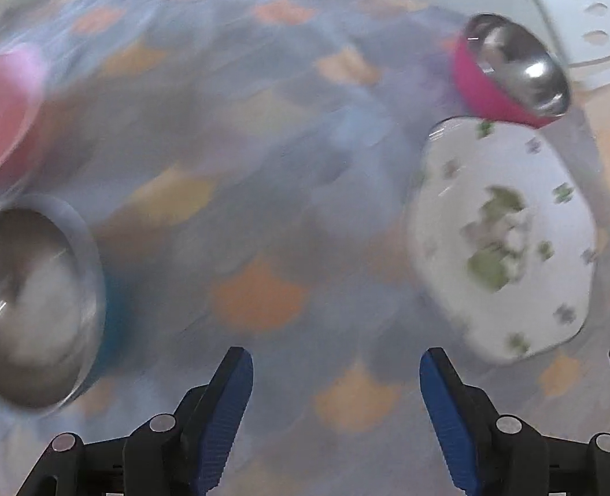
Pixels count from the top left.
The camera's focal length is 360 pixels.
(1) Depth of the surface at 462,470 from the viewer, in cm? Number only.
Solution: 6.4
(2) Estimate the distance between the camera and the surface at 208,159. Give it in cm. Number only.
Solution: 22.4
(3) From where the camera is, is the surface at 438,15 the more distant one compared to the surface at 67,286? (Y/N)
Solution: Y
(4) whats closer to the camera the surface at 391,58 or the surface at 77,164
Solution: surface at 77,164
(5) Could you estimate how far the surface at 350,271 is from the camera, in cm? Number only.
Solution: 22.1
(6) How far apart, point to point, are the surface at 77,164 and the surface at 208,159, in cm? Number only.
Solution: 10.0
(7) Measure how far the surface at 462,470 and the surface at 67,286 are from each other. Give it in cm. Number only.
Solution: 23.2
